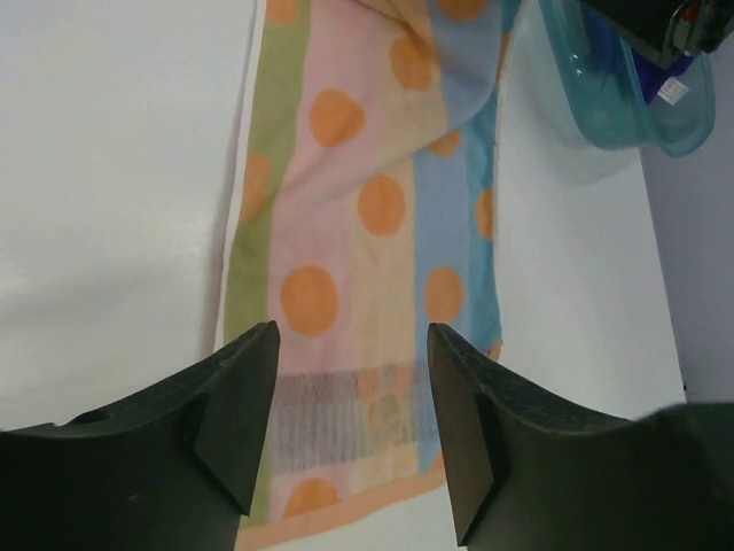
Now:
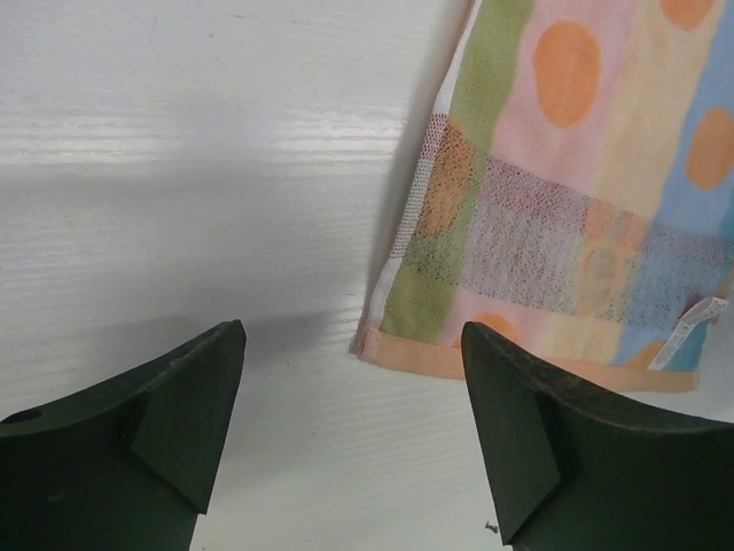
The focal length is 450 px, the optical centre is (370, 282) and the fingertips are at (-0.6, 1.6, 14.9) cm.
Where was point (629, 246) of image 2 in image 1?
[403, 385]
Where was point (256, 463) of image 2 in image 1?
out of view
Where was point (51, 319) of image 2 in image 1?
out of view
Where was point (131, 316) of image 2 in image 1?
out of view
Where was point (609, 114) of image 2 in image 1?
[353, 310]
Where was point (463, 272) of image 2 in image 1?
[273, 463]
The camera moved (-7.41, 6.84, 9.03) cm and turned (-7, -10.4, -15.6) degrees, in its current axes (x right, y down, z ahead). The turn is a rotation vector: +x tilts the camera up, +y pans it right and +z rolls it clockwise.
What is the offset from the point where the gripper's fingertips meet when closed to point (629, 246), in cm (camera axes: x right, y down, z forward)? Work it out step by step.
In image 1: (403, 385)
Lens distortion: small
With the camera's turn undone = (403, 385) rotated by (7, 10.4, 15.6) degrees = (463, 347)
Disparity in x = 463 − 629 = -166 px
Pixels from centre = 463 − 370 = 93 px
Depth = (focal length × move right − pixels from centre × move ahead) / disparity = (450 × (-7.41) − 93 × 9.03) / (-166) = (-3334.5 − 839.79) / (-166) = -4174.29 / (-166) = 25.1 cm
Right of the camera ≈ 14.6 cm
Down from the camera ≈ -2.0 cm
Offset = (right, down, depth) − fingertips = (14.6, -2.0, 25.1) − (-0.6, 1.6, 14.9) = (15.2, -3.6, 10.2) cm
Between the fingers? no
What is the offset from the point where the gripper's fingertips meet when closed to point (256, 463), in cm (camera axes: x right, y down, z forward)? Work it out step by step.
In image 1: out of view, so can't triangulate
Depth by eye ≈ 18.0 cm
Right of the camera = (x − centre x) × depth / focal length = (256 − 370) × 18.0 / 450 = -4.6 cm
Down from the camera = (y − centre y) × depth / focal length = (463 − 282) × 18.0 / 450 = 7.2 cm
Offset = (right, down, depth) − fingertips = (-4.6, 7.2, 18.0) − (-0.6, 1.6, 14.9) = (-4.0, 5.6, 3.1) cm
Between the fingers? no
